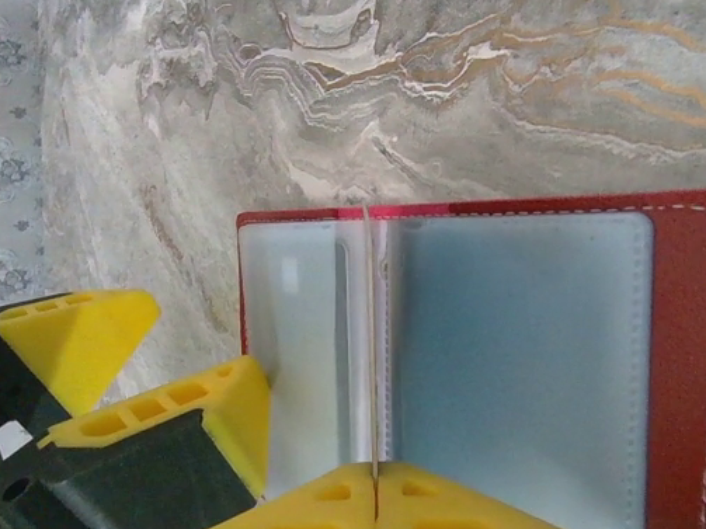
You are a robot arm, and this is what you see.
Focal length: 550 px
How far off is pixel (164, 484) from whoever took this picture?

5.4 in

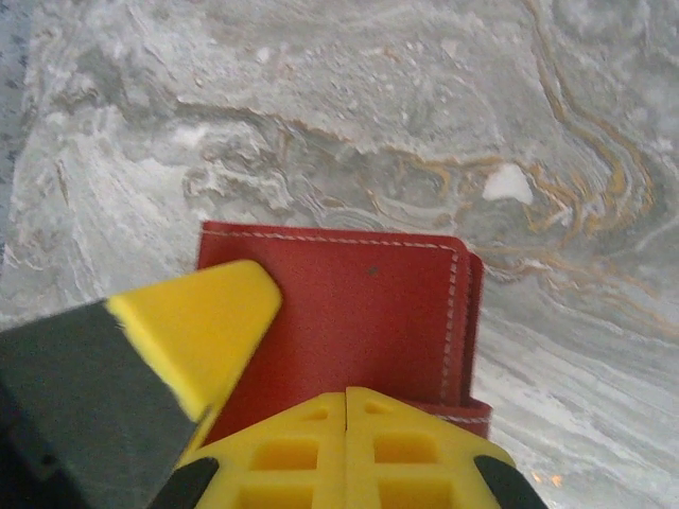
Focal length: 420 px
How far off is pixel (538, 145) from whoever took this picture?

7.1 in

